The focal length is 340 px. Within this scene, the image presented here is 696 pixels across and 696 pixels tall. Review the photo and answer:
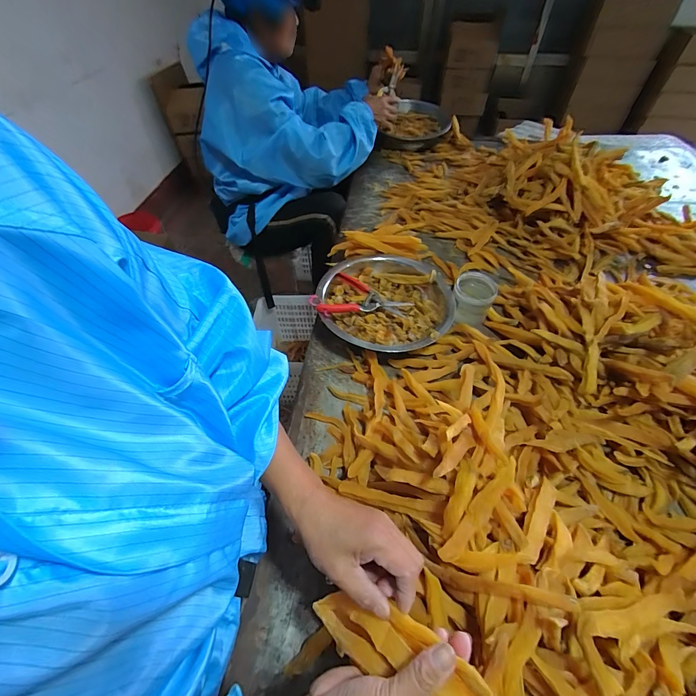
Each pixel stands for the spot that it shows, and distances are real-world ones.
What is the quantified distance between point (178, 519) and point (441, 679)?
0.737 feet

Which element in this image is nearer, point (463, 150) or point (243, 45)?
point (243, 45)

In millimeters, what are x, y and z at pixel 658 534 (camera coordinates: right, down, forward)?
(416, 251, 458)

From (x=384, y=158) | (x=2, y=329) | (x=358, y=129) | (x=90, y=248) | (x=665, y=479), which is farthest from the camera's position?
(x=384, y=158)

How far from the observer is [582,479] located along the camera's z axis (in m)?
0.520

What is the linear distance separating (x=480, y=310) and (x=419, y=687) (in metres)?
0.622

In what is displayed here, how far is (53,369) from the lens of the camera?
154 mm

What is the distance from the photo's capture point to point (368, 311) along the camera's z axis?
0.675 metres

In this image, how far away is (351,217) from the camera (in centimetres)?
99.8

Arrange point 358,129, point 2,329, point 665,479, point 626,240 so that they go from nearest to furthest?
point 2,329 < point 665,479 < point 626,240 < point 358,129

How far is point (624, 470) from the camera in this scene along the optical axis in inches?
21.27

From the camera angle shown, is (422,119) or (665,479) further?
(422,119)

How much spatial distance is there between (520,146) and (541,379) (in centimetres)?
84.1

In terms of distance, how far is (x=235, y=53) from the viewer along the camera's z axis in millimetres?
889

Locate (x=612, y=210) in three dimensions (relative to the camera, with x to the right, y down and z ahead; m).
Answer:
(0.684, -0.356, 0.884)

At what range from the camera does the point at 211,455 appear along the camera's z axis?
0.231 m

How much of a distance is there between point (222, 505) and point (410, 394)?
439 millimetres

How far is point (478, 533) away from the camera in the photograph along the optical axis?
0.394 meters

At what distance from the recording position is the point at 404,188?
3.505ft

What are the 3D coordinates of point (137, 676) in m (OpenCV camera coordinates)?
(-0.103, 0.160, 0.167)

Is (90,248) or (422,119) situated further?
(422,119)

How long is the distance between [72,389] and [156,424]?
4.9 centimetres

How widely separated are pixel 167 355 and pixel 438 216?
0.936 meters
